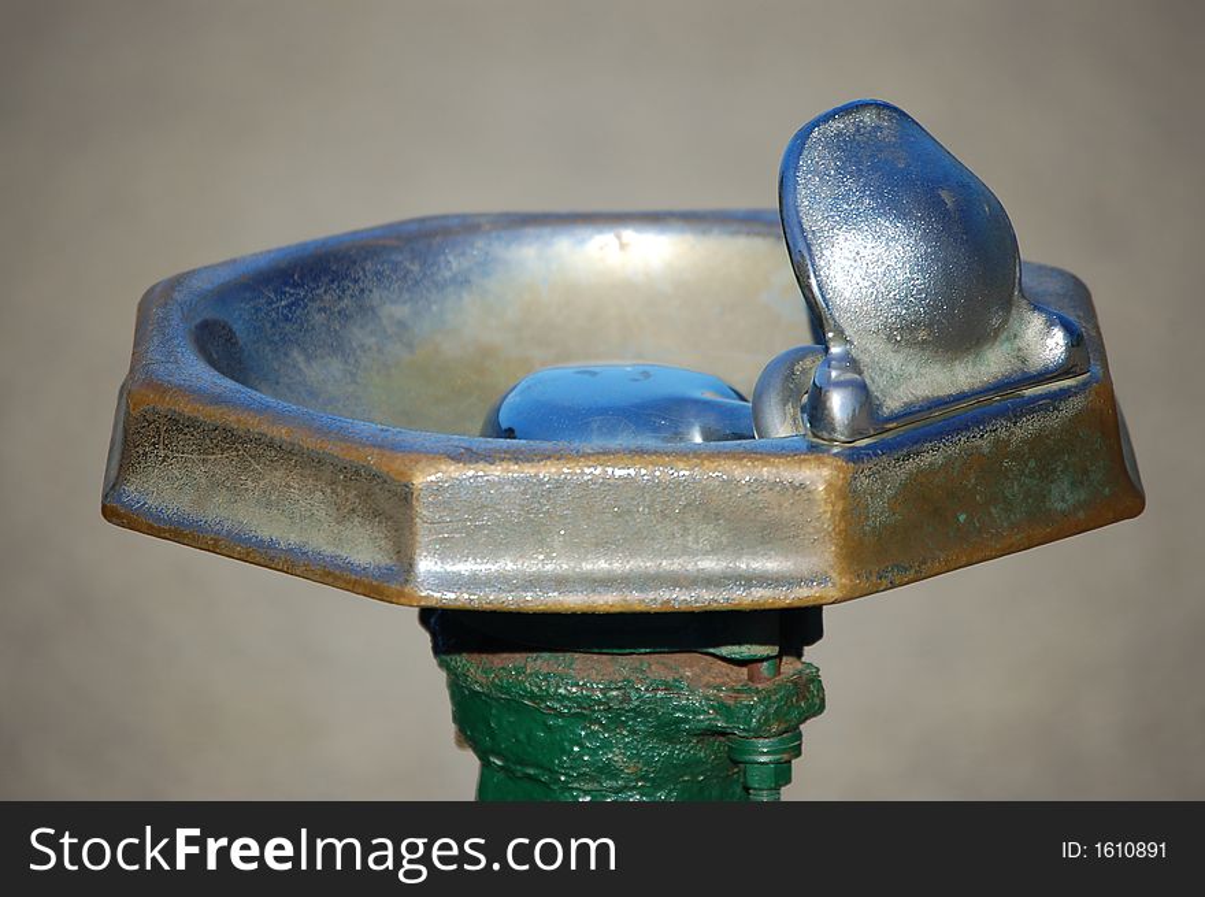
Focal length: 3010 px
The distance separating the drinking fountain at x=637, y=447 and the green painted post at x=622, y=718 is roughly 14.7 centimeters.
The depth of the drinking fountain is 76.4 centimeters.
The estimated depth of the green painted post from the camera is 88.7 centimeters.
